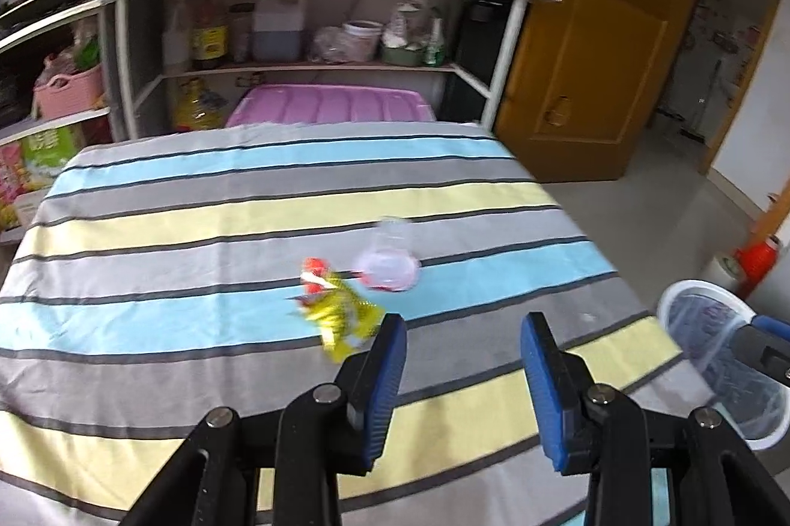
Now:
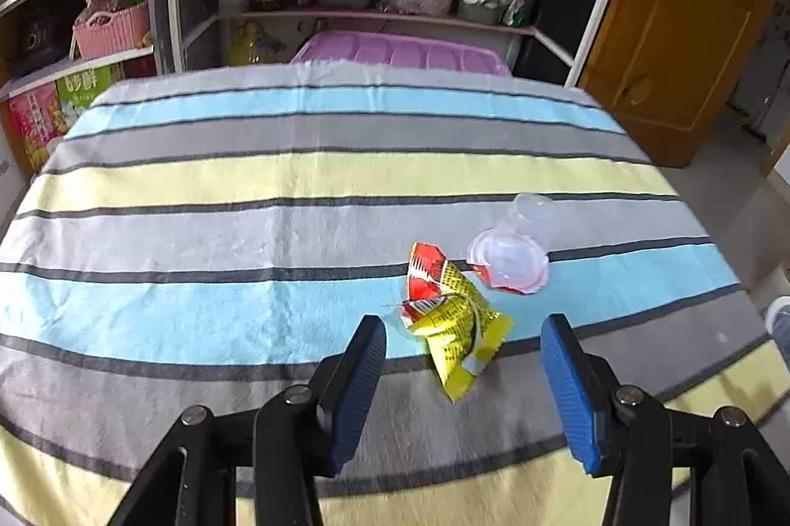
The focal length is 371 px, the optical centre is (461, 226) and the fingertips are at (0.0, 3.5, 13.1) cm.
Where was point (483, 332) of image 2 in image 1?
[360, 317]
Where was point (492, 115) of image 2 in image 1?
[387, 157]
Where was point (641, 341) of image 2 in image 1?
[497, 323]
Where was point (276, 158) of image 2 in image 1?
[217, 207]
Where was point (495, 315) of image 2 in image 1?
[372, 306]
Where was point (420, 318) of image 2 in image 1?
[312, 308]
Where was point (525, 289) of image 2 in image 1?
[397, 288]
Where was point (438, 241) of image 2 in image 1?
[332, 257]
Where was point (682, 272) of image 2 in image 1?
[547, 266]
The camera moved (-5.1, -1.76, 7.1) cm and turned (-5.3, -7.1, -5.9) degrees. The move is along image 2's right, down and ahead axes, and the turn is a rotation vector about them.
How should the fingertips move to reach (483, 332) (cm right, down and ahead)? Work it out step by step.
In image 1: (360, 317)
Lens distortion: too large to triangulate
Depth ≈ 15.7 cm
Right of the camera = (x − centre x) × depth ÷ focal length = (483 − 461) × 15.7 ÷ 371 = 0.9 cm
Down from the camera = (y − centre y) × depth ÷ focal length = (332 − 226) × 15.7 ÷ 371 = 4.5 cm
From the fingertips = (right, down, depth) − fingertips = (0.9, 4.5, 15.7) − (0.0, 3.5, 13.1) = (0.9, 1.0, 2.6) cm
If I closed now, would that point be between the fingertips? no
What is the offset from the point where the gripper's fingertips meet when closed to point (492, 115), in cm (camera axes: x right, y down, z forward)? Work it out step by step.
In image 1: (387, 157)
Lens distortion: too large to triangulate
Depth ≈ 32.5 cm
Right of the camera ≈ 2.9 cm
Down from the camera ≈ -10.1 cm
From the fingertips = (right, down, depth) − fingertips = (2.9, -10.1, 32.5) − (0.0, 3.5, 13.1) = (2.9, -13.6, 19.4) cm
If I closed now, would that point be between the fingertips? no
